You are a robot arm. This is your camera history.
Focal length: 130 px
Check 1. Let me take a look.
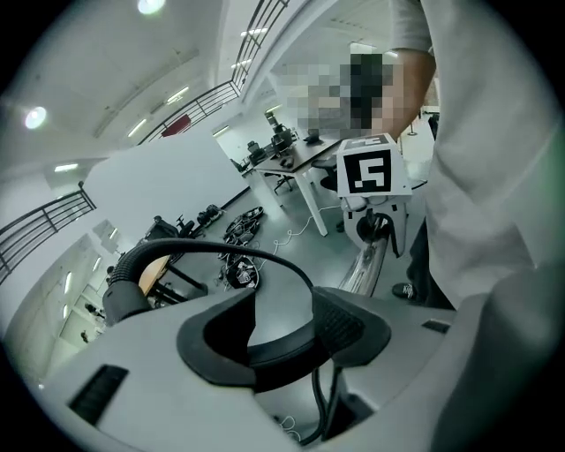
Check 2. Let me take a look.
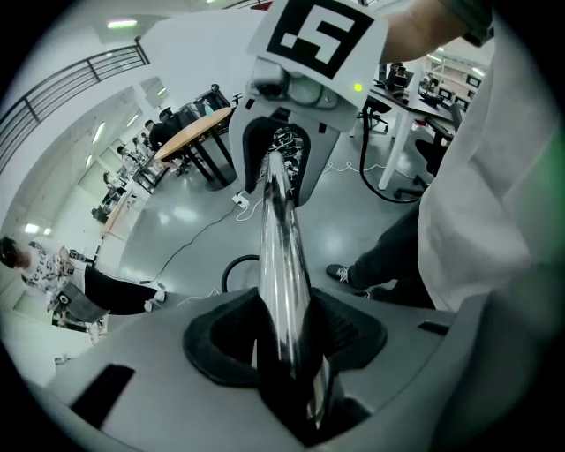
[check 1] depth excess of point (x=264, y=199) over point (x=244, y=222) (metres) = 0.61
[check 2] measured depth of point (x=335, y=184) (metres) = 1.24
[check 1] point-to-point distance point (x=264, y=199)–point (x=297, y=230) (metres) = 1.44
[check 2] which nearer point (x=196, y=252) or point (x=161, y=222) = point (x=196, y=252)
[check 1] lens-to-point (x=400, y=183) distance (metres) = 0.12
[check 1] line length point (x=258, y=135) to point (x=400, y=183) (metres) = 7.11
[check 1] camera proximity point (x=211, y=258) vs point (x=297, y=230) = point (x=297, y=230)
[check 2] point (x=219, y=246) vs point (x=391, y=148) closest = point (x=219, y=246)
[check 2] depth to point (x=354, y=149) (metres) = 1.48
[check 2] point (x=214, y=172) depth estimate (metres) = 1.44
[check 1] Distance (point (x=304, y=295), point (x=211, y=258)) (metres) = 1.84
